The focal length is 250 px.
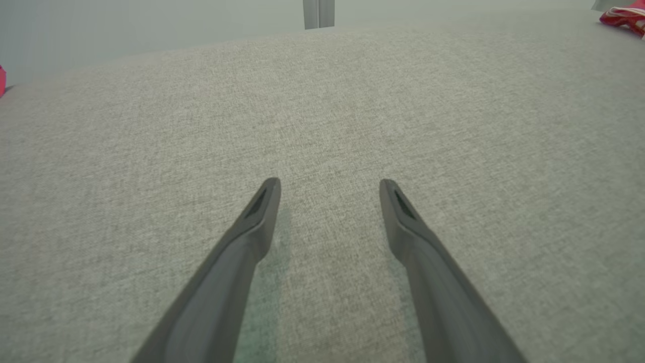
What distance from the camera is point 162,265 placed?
0.099m

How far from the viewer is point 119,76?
0.222 m

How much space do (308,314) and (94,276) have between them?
0.294 ft

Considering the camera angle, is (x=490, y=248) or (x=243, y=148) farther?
(x=243, y=148)

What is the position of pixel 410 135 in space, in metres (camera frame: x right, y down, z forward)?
(0.054, -0.023, 0.147)

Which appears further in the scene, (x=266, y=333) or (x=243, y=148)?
(x=243, y=148)

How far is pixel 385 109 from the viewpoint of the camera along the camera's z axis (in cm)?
16.5

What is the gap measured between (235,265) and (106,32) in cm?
65.0

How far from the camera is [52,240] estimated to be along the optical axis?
10.8 cm

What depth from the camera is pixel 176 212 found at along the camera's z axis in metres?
0.116

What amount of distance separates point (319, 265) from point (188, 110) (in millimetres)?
142

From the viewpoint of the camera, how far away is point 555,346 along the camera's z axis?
0.268ft

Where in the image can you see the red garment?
(623, 18)

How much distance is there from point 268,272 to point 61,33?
0.675 meters

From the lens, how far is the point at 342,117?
0.524 ft

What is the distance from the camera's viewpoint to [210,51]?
0.841ft

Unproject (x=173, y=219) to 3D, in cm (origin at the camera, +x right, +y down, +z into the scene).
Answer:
(-6.9, 2.1, 11.3)

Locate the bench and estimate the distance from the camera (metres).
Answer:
[323, 101], 0.173 metres

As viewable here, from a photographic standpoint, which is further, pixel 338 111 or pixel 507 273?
pixel 338 111
